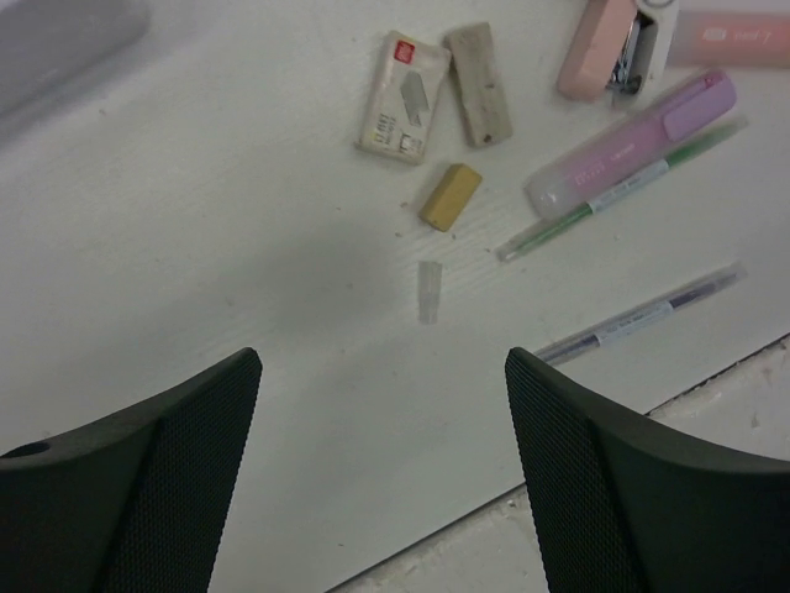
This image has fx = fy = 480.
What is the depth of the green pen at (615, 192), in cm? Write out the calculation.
True span: about 15.8 cm
Endpoints: (498, 256), (745, 122)
Span in the image = sqrt((745 - 498)^2 + (256 - 122)^2) = 281 px
Distance from the camera = focal length * true span / span in the image = 480 * 15.8 / 281 = 27.0 cm
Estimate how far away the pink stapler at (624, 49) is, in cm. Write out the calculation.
True span: about 4.3 cm
Endpoints: (575, 37), (666, 59)
Span in the image = sqrt((666 - 575)^2 + (59 - 37)^2) = 94 px
Distance from the camera = focal length * true span / span in the image = 480 * 4.3 / 94 = 22.0 cm
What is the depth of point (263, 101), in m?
0.226
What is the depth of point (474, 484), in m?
0.294
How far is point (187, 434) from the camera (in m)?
0.100
